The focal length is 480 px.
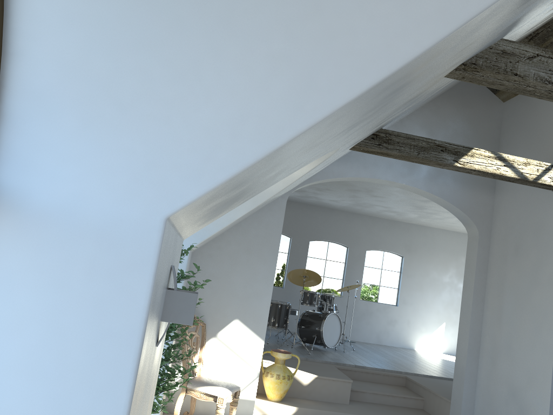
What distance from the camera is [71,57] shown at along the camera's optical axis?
1.29 metres

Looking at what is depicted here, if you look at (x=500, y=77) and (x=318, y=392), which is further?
(x=318, y=392)

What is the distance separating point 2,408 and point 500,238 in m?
5.98

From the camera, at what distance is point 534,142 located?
5.74 m

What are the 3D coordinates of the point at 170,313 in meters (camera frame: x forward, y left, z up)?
(1.92, 0.43, -0.43)

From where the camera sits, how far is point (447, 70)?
104 inches

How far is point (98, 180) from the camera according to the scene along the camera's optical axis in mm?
1335

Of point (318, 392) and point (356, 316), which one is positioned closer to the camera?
point (318, 392)

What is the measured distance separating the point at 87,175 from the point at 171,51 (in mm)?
414

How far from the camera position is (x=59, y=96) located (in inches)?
51.7

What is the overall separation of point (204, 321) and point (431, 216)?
20.6ft

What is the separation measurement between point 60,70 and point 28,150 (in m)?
0.23

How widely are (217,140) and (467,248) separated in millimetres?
5830

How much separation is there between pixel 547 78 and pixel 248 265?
12.3ft

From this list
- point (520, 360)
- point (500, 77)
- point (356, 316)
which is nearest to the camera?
point (500, 77)

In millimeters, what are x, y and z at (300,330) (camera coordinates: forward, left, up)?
(8781, -441, -2262)

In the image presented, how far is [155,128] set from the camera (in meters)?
1.35

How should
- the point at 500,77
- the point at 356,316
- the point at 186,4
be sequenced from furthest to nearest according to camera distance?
1. the point at 356,316
2. the point at 500,77
3. the point at 186,4

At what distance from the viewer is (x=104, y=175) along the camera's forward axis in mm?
1338

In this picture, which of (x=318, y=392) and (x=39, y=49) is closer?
(x=39, y=49)

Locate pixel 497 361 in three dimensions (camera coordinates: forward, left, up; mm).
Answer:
(5684, -2625, -1830)

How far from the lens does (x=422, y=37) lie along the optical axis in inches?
52.2

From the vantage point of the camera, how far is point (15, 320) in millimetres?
1264
